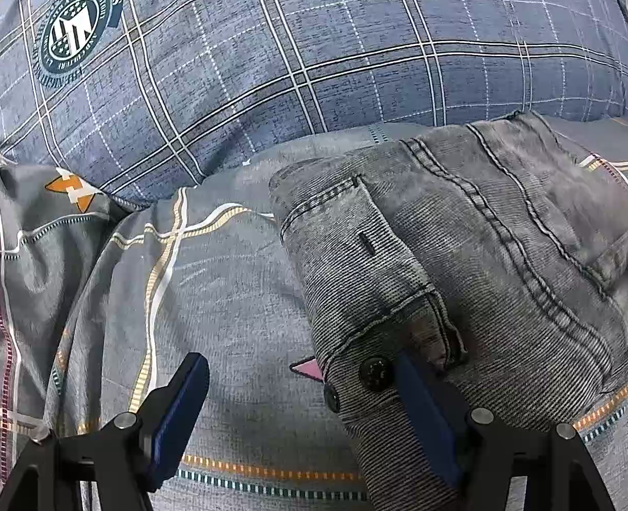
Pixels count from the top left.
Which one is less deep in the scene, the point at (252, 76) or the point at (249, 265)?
The point at (249, 265).
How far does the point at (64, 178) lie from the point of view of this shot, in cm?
Approximately 31.2 centimeters.
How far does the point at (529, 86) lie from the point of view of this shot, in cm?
Approximately 33.7 centimeters.
